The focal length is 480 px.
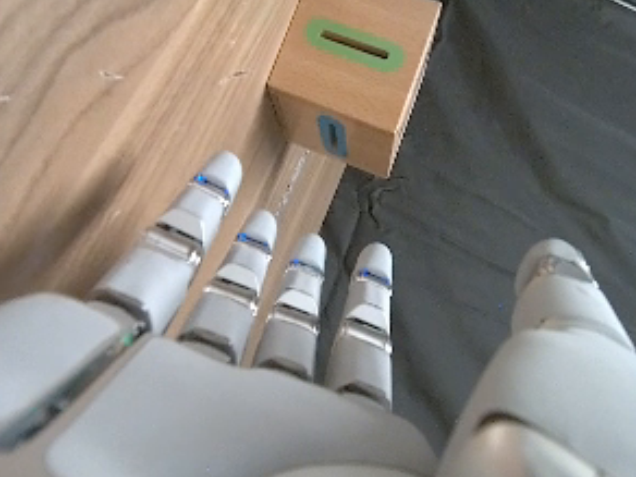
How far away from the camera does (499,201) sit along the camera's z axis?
0.814 metres

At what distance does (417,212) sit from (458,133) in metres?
0.175

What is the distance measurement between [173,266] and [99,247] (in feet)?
0.319

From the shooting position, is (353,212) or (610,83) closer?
(353,212)

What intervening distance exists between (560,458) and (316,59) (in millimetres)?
297

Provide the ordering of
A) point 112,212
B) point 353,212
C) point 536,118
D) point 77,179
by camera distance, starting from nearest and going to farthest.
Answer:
point 77,179
point 112,212
point 353,212
point 536,118

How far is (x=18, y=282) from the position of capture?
15.8cm

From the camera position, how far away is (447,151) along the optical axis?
839 mm

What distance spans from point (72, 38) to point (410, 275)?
63.1cm

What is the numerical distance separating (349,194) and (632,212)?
505 millimetres

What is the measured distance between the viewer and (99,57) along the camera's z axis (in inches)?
6.35

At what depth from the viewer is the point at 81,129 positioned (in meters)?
0.164

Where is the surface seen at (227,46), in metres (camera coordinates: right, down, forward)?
(-0.045, -0.089, 0.248)

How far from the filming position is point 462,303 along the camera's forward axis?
0.724m

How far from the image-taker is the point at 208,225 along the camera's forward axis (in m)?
0.135

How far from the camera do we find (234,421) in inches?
2.73

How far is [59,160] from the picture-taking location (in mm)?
159

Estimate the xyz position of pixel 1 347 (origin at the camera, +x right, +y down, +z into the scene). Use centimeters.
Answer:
(-4.5, 1.4, 6.9)

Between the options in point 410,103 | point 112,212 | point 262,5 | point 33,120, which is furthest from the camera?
point 410,103

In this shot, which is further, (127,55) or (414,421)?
(414,421)

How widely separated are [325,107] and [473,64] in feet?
2.322

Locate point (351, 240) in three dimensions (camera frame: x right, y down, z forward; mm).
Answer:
(52, 4, 745)

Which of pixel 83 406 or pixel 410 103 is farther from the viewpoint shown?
pixel 410 103
